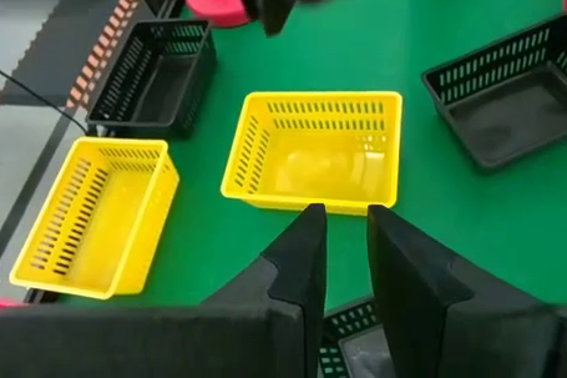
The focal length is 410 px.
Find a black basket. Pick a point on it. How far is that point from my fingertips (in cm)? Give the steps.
Where the fingertips would meet: at (348, 228), depth ≈ 11.0 cm
Black basket: at (156, 82), depth ≈ 51.5 cm
Forward = object depth - fingertip depth = 51.5 - 11.0 = 40.5 cm
Right of the fingertips ≈ -20.8 cm
Down from the fingertips ≈ -11.4 cm
Straight-line distance = √(forward² + right² + down²) = √(40.5² + (-20.8)² + (-11.4)²) = 46.9 cm
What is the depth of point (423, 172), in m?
0.39
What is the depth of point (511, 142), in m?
0.38
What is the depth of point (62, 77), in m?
1.84
